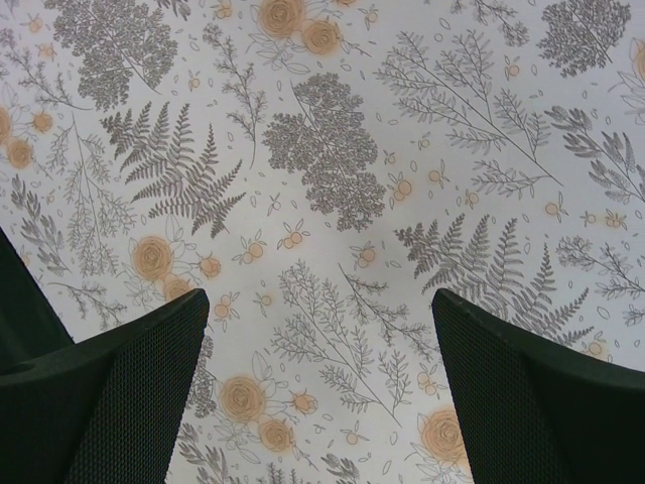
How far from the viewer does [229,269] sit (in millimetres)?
339

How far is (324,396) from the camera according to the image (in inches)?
12.78

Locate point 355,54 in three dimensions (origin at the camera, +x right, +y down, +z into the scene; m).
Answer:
(0.026, -0.154, 0.317)

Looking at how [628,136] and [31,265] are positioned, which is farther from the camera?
[31,265]

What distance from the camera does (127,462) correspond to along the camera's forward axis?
0.089m

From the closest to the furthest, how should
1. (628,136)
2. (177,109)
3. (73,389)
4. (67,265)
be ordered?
1. (73,389)
2. (628,136)
3. (177,109)
4. (67,265)

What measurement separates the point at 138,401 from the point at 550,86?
0.328 m

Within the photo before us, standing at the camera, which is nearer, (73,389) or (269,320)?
(73,389)

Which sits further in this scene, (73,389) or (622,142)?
(622,142)

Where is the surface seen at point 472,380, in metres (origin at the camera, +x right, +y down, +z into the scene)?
(0.042, 0.038, 0.110)

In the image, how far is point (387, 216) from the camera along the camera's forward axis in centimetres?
31.3

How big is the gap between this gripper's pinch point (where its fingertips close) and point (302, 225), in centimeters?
18.1

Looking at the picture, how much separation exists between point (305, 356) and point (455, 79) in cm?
24.9

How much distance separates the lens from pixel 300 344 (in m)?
0.328

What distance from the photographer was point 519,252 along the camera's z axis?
295 mm

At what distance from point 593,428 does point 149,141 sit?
37.3 centimetres

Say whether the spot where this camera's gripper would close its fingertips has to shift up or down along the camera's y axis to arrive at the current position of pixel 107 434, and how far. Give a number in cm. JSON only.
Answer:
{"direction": "down", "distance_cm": 2.0}

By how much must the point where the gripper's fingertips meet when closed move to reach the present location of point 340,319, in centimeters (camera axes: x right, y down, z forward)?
(1.5, 4.0, 17.2)

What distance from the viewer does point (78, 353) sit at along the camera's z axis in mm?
86

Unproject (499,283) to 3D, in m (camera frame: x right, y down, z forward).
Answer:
(0.133, 0.028, 0.298)

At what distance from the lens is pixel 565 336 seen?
0.949 feet

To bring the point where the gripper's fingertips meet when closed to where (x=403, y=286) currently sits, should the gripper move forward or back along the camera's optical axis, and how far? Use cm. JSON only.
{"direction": "forward", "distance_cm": 16.2}

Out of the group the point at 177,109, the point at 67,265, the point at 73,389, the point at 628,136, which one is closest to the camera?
the point at 73,389

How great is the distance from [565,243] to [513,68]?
13.7cm

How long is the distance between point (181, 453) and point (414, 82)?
1.221 feet

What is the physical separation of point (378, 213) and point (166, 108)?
0.686 feet

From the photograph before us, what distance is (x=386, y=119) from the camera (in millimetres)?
313
